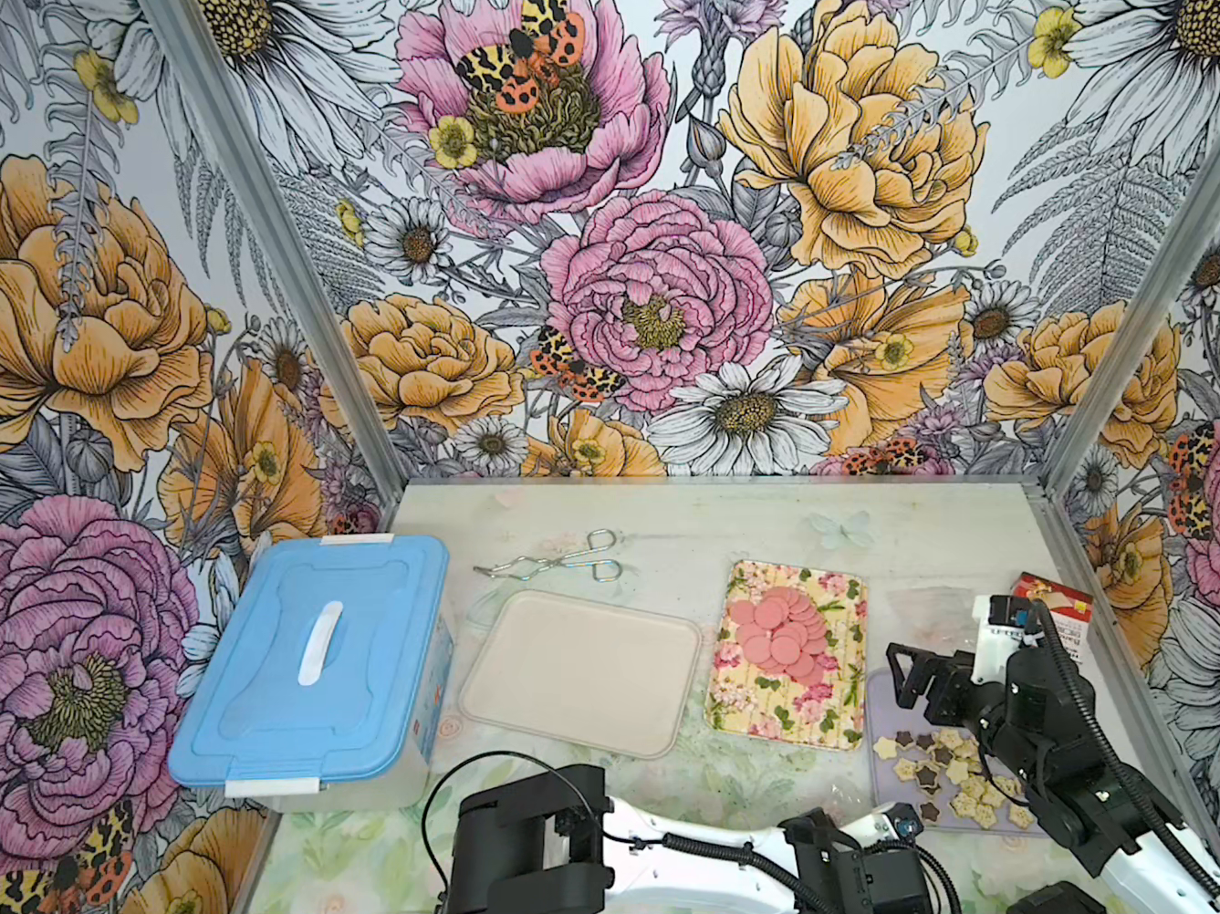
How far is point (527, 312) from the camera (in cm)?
103.2
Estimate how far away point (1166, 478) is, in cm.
99.7
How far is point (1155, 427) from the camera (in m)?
1.018
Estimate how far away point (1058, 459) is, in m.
1.220
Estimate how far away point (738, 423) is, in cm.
119.1
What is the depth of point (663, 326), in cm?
105.5
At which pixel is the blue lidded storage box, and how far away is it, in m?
(328, 684), 0.788 m
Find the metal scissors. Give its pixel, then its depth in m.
(599, 543), 1.156 m
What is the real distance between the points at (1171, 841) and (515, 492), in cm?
104.4
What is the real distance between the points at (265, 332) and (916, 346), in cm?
92.2
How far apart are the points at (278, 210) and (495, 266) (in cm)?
26.9
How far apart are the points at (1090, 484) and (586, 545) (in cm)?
86.5
